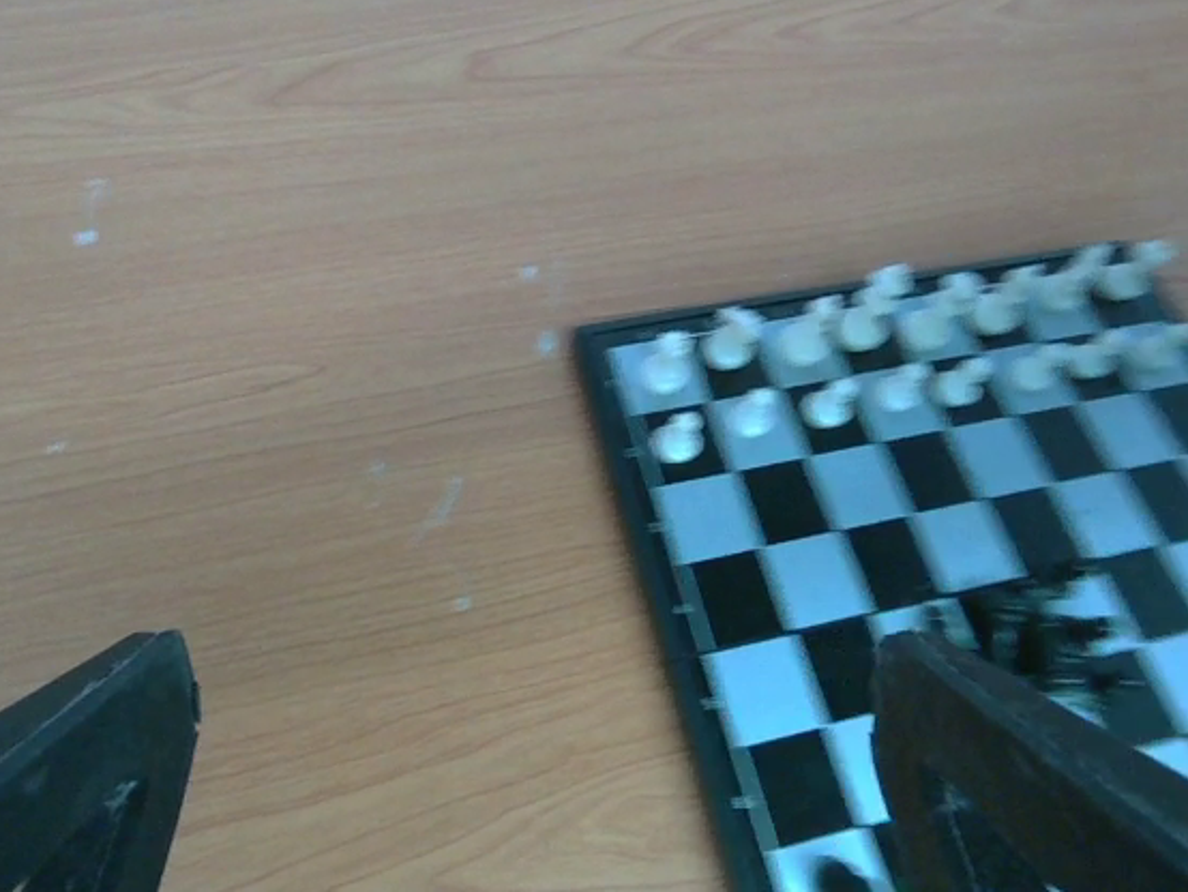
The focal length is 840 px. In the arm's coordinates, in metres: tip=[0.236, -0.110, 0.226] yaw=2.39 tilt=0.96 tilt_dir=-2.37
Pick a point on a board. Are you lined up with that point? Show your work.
Board: at (790, 547)
Spot straight below the gripper: (490, 802)
Gap right in the image ≈ 0.110 m
Gap up in the image ≈ 0.086 m
Image right, in the arm's axes = (cos(yaw), sin(yaw)) = (cos(2.39), sin(2.39)) = (-0.731, 0.683)
Image up, in the arm's axes = (-sin(yaw), cos(yaw)) = (-0.683, -0.731)
Move = gap right × image right + gap up × image up = 0.110 × (-0.731, 0.683) + 0.086 × (-0.683, -0.731) = (-0.139, 0.012) m
New position = tip + move = (0.236, -0.110) + (-0.139, 0.012) = (0.097, -0.098) m
Distance to move = √((-0.139)² + 0.012²) = 0.140 m
Lined up (within 0.02 m)? 0.140 ≥ 0.02, so no
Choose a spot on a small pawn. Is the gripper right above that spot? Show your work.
Small pawn: at (828, 408)
Spot straight below the gripper: (490, 802)
Gap right in the image ≈ 0.132 m
Gap up in the image ≈ 0.143 m
Image right, in the arm's axes = (cos(yaw), sin(yaw)) = (cos(2.39), sin(2.39)) = (-0.731, 0.683)
Image up, in the arm's axes = (-sin(yaw), cos(yaw)) = (-0.683, -0.731)
Move = gap right × image right + gap up × image up = 0.132 × (-0.731, 0.683) + 0.143 × (-0.683, -0.731) = (-0.194, -0.014) m
New position = tip + move = (0.236, -0.110) + (-0.194, -0.014) = (0.042, -0.124) m
Distance to move = √((-0.194)² + (-0.014)²) = 0.195 m
Lined up (within 0.02 m)? 0.195 ≥ 0.02, so no
